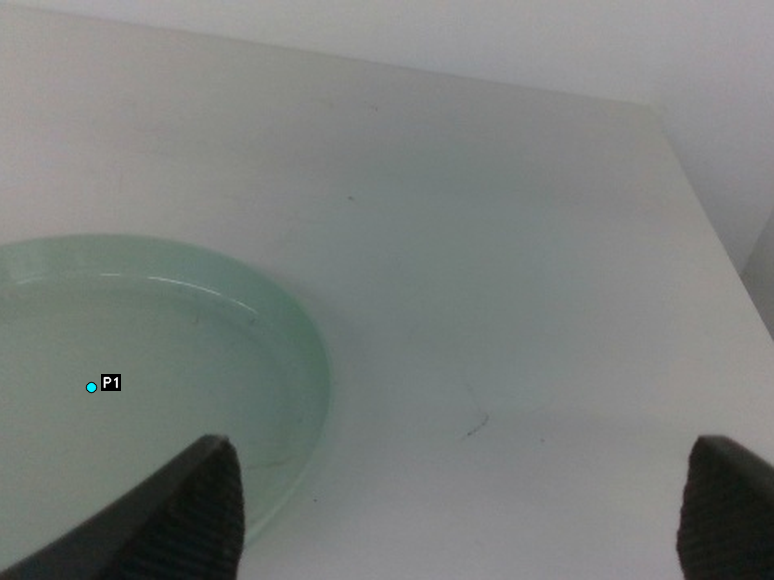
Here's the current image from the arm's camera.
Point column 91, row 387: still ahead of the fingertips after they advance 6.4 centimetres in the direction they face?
yes
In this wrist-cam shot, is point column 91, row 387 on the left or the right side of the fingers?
left
